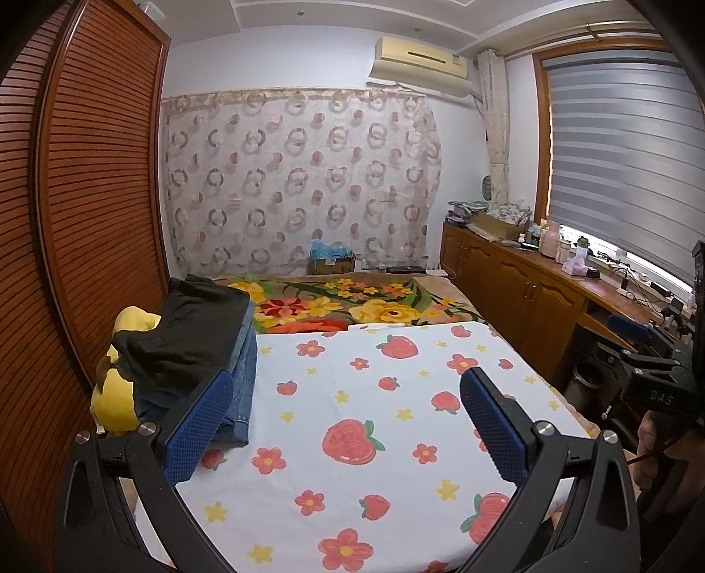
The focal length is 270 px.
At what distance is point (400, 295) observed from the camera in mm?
1402

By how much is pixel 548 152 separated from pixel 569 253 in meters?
0.82

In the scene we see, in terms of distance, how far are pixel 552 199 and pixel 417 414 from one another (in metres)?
2.11

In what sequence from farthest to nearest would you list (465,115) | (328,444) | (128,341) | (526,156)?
1. (465,115)
2. (526,156)
3. (328,444)
4. (128,341)

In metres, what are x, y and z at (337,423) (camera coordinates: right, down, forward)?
(-0.010, 0.176, 0.357)

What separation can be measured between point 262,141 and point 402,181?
115.6cm

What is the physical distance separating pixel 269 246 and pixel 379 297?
113.4 cm

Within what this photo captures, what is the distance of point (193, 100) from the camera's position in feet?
4.84

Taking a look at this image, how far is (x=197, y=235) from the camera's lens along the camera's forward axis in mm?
1951

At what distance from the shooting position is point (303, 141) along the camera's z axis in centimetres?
181.4

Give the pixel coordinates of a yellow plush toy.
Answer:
[119,397]

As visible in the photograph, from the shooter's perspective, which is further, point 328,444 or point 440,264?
point 440,264

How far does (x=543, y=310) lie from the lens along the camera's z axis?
131.4 cm

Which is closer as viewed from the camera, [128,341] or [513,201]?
[128,341]

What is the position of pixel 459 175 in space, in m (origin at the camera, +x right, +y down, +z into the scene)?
(1.006, -1.077, 2.092)

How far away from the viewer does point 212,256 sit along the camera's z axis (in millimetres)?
2041

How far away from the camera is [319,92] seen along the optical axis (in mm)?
1658

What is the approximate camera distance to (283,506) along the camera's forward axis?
23.2 cm
